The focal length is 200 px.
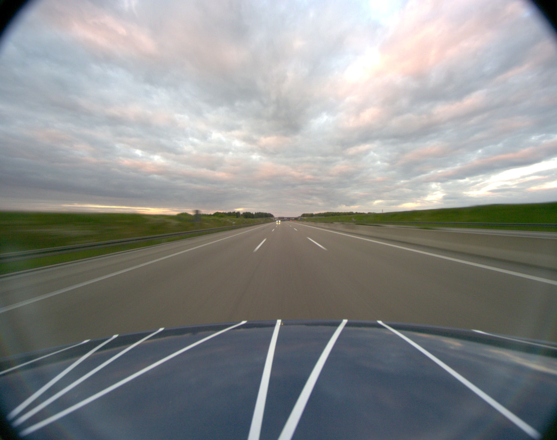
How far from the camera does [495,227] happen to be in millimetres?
25515

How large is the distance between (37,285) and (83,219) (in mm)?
11211

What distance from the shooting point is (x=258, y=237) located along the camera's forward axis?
1869cm

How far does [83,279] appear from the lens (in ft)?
20.2

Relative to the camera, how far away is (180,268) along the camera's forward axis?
7.24m

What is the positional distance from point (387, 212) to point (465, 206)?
80.1 ft

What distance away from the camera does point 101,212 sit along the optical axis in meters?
15.8

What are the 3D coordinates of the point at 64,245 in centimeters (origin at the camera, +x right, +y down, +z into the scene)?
(-1226, 135, 1114)

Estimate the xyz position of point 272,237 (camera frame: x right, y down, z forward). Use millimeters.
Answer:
(-657, 1423, 18525)

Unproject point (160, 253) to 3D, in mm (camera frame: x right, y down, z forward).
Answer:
(-6541, 1735, 10723)

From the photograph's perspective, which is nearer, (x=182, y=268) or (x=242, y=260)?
(x=182, y=268)

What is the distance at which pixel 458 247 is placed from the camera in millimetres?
7817

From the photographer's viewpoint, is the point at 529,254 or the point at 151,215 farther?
the point at 151,215

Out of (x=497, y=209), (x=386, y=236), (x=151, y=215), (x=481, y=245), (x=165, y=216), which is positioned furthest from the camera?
(x=497, y=209)

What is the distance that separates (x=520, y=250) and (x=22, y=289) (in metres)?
14.2

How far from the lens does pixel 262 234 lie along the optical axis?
21819 millimetres

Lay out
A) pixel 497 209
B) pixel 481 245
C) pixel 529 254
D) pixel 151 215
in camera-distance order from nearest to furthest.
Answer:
pixel 529 254 < pixel 481 245 < pixel 151 215 < pixel 497 209

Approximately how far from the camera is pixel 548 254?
5.17m

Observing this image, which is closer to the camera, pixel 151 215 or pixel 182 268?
pixel 182 268

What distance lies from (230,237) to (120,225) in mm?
9198

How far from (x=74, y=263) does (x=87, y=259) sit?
705mm

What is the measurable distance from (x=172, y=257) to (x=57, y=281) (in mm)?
3857

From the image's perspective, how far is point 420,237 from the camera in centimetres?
1000
